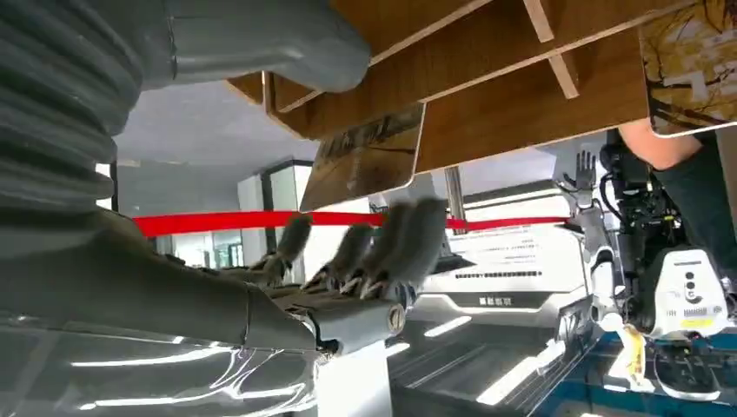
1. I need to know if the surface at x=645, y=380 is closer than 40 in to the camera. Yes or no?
no
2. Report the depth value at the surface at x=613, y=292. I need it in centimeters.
158.2 cm
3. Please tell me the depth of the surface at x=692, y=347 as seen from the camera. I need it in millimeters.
1527 mm
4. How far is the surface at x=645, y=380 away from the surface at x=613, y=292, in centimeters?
38.8 cm
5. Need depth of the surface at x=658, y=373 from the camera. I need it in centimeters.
152.0 cm
